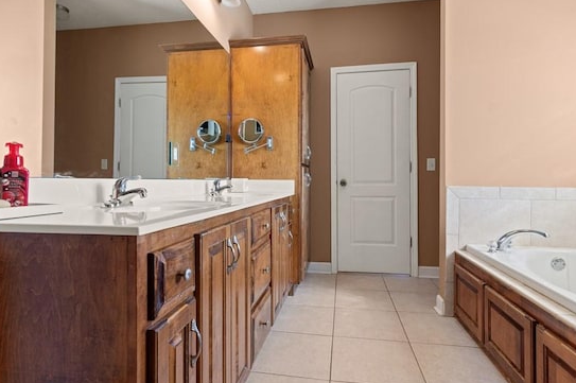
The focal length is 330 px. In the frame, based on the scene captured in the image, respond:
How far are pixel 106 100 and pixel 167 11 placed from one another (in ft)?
2.23

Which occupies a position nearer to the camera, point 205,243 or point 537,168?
point 205,243

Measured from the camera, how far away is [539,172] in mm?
2079

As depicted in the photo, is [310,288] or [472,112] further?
[310,288]

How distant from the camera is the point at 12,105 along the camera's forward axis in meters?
0.92

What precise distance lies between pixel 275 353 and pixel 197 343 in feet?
3.01

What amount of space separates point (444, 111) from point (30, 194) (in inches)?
86.4

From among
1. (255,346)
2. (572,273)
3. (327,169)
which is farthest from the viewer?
(327,169)

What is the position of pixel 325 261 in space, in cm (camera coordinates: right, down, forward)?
(36, 66, 313)

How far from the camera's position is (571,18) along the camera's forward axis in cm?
204

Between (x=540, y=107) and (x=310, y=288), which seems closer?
(x=540, y=107)

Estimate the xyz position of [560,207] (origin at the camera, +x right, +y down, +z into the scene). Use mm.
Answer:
(1713, 98, 2040)

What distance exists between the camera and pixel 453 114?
2.11 metres

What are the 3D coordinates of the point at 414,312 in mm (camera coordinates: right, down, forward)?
(837, 799, 2181)

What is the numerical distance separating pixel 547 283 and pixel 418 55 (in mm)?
2328

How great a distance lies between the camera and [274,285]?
1793 millimetres

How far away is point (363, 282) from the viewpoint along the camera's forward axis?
9.24 feet

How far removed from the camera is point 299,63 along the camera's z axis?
2560 millimetres

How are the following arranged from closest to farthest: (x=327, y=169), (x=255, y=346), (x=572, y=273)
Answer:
(x=255, y=346) < (x=572, y=273) < (x=327, y=169)

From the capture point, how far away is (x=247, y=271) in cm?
129

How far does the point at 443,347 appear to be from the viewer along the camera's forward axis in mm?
1735

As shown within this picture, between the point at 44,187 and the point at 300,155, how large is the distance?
181cm

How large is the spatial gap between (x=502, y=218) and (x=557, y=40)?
1.19 m
